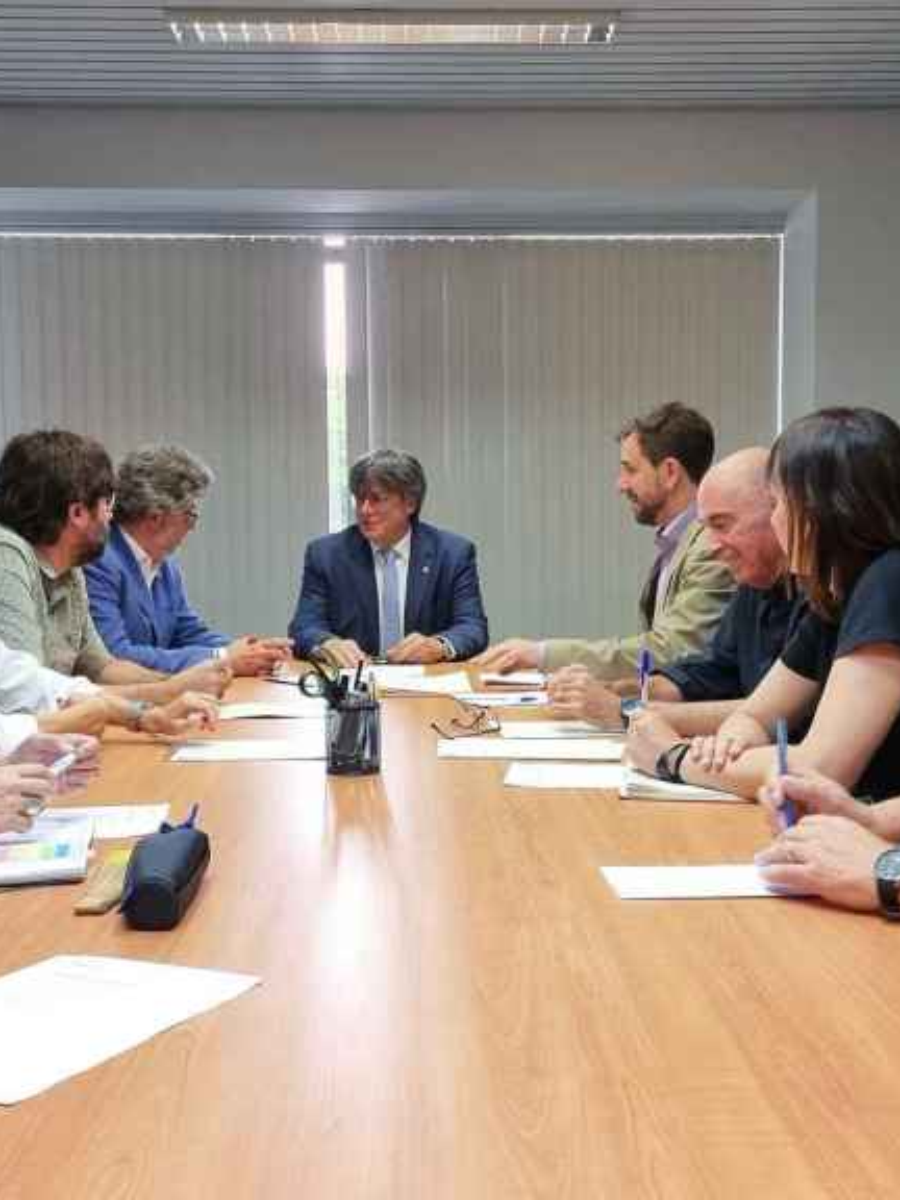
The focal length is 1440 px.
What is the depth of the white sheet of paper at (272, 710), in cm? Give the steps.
Opposite edges: (219, 709), (326, 706)
Actual span ~ 24.1 cm
Span in the image = sqrt((326 - 219)**2 + (709 - 706)**2) = 107 px
Distance from the camera = focal length * actual span / span in the image = 1440 * 24.1 / 107 = 324.3 cm
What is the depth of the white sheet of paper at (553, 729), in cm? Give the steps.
Opposite edges: (499, 732), (623, 733)
Actual span ~ 24.7 cm
Span in the image = sqrt((623 - 499)**2 + (733 - 732)**2) = 124 px
Distance from the camera = focal length * actual span / span in the image = 1440 * 24.7 / 124 = 286.8 cm
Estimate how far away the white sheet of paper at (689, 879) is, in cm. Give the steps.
Opposite edges: (606, 884), (767, 880)
Actual span ~ 18.4 cm
Span in the image = sqrt((767 - 606)**2 + (884 - 880)**2) = 161 px
Distance from the camera = focal length * actual span / span in the image = 1440 * 18.4 / 161 = 164.6 cm
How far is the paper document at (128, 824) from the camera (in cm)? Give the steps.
Opposite edges: (74, 813), (171, 809)
Actual span ~ 13.4 cm
Span in the image = sqrt((171 - 74)**2 + (813 - 809)**2) = 97 px
Distance from the camera = focal length * actual span / span in the image = 1440 * 13.4 / 97 = 198.9 cm
